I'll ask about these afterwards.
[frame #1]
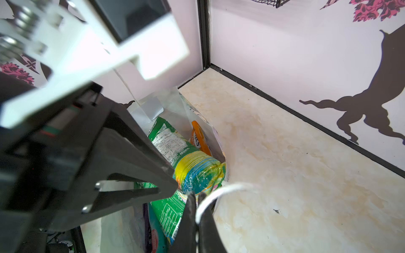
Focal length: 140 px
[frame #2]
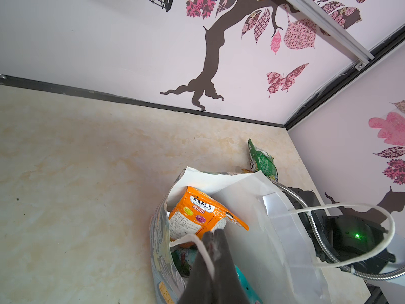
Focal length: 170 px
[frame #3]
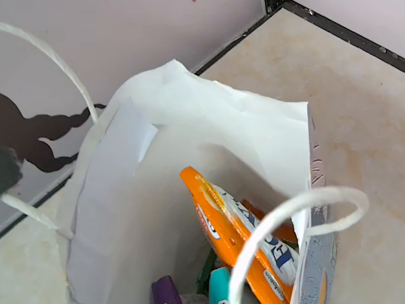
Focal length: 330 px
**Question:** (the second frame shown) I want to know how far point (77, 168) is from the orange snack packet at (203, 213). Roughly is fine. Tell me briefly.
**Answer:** They're about 30 centimeters apart.

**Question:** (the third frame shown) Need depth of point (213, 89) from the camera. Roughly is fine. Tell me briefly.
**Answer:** The camera is 23 centimeters from point (213, 89).

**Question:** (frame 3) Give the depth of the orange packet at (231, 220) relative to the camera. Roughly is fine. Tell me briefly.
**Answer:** That's 25 centimeters.

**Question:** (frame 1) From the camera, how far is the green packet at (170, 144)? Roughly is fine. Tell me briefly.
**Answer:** 22 centimeters.

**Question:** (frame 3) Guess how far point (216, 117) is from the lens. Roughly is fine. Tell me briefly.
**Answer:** Close to 24 centimeters.

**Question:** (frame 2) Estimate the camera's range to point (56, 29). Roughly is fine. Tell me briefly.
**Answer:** About 38 centimeters from the camera.

